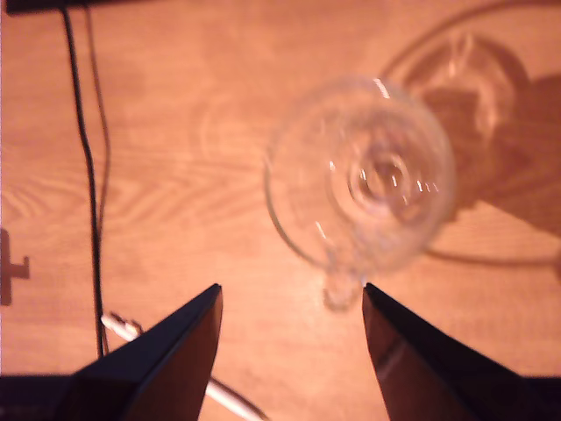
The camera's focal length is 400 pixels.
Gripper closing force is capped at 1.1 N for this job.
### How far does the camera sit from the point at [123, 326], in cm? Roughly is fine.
about 31 centimeters

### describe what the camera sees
A clear, round glass-like vessel sits on a wood-grain surface with a black cable and a thin white stick-like object to the left, and two dark gripper fingers at the bottom.

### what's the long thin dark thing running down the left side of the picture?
A black cable

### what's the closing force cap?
The closing force is capped at 1.1 N.

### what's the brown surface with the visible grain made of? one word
Wood

